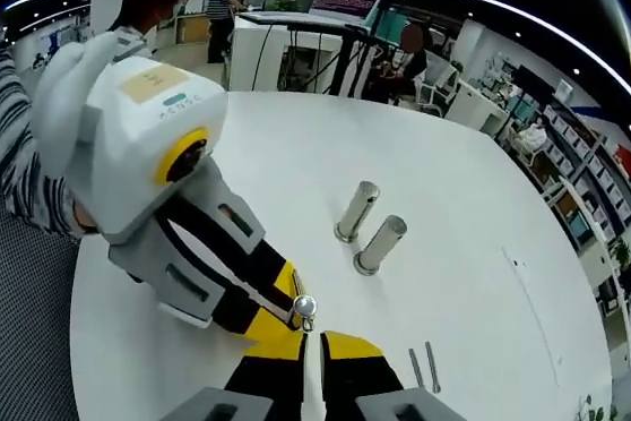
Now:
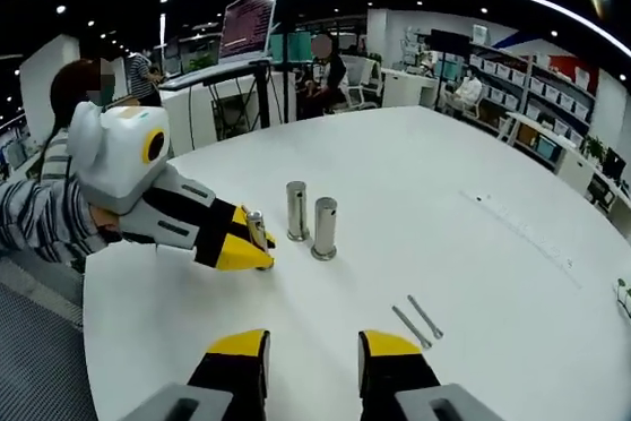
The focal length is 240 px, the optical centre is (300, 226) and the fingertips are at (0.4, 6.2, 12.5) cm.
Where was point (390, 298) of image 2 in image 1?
[412, 339]
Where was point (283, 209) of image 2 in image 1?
[342, 202]
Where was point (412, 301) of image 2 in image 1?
[427, 349]
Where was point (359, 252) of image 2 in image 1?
[399, 279]
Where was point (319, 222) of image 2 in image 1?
[378, 237]
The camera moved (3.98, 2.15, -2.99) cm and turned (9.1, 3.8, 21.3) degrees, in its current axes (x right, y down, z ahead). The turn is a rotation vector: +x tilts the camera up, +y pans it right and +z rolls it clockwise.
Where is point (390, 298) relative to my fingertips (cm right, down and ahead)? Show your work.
Match in image 1: (412, 339)
Lens distortion: too large to triangulate
Estimated depth ≈ 20.7 cm
Right of the camera ≈ 8.4 cm
Down from the camera ≈ 6.7 cm
From the fingertips = (right, down, depth) − fingertips = (8.4, 6.7, 20.7) − (0.4, 6.2, 12.5) = (8.0, 0.5, 8.2) cm
Between the fingers? no
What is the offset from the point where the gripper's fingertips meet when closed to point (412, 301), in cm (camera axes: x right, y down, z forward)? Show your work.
Match in image 1: (427, 349)
Lens distortion: too large to triangulate
Estimated depth ≈ 20.0 cm
Right of the camera ≈ 10.4 cm
Down from the camera ≈ 7.0 cm
From the fingertips = (right, down, depth) − fingertips = (10.4, 7.0, 20.0) − (0.4, 6.2, 12.5) = (10.0, 0.8, 7.5) cm
Between the fingers? no
